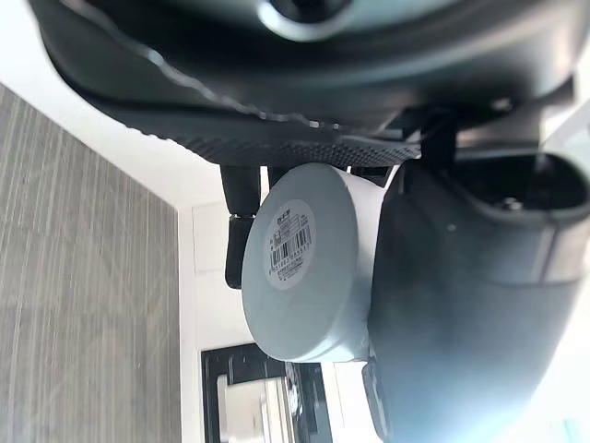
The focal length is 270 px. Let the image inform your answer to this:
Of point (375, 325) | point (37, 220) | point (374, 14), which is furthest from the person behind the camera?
point (37, 220)

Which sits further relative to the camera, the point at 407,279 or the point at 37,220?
the point at 37,220

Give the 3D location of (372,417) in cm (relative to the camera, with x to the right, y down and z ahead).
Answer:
(1.6, 4.5, 6.8)

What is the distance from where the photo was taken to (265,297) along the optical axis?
96mm

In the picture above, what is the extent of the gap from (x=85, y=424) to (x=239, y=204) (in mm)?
1245

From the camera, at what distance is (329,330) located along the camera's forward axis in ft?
0.23

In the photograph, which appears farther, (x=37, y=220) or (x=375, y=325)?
(x=37, y=220)

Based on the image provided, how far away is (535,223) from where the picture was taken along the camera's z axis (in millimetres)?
42

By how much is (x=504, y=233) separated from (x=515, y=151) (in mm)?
15

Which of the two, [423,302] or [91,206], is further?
[91,206]

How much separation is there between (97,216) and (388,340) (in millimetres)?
1364

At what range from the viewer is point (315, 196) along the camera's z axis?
0.09 metres

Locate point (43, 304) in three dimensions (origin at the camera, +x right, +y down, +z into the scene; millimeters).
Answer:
(-822, 214, 853)

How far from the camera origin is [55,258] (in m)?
0.91

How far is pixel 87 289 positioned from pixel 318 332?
49.65 inches

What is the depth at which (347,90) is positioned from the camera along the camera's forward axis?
4.7cm

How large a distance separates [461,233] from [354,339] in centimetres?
3.8

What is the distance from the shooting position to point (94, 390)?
97.8cm

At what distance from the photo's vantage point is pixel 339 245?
2.89 inches

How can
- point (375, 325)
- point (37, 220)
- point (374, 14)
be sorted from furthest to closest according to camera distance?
point (37, 220)
point (375, 325)
point (374, 14)

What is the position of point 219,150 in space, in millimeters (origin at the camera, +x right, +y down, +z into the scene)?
(-26, -25, 83)

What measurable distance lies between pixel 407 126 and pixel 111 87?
0.177 ft

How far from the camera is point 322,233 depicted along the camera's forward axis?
79mm
